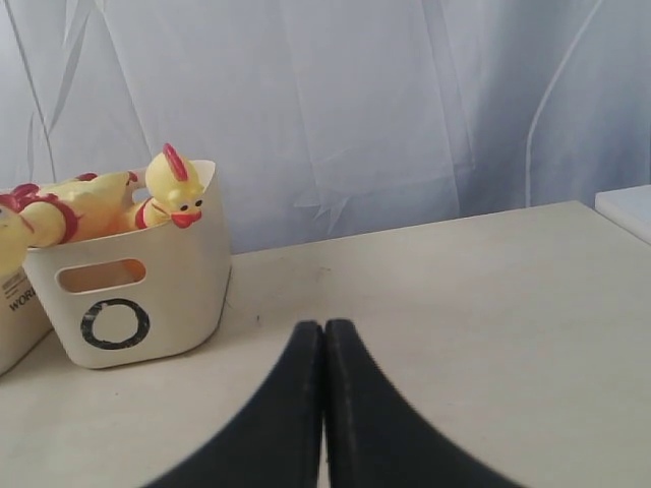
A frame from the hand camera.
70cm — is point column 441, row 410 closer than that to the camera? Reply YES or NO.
YES
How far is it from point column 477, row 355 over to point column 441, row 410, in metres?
0.073m
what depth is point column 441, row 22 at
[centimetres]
71.8cm
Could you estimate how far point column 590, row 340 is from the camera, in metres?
0.438m
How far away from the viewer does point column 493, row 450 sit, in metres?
0.349m
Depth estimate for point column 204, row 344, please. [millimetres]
525mm
